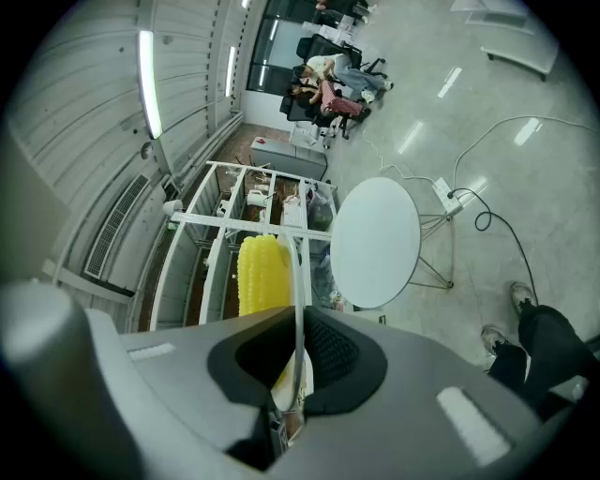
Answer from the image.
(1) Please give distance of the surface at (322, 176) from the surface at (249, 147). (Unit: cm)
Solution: approximately 212.0 cm
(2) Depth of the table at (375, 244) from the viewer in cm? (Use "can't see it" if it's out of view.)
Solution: approximately 44.2 cm
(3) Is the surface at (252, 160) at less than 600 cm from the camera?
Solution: yes
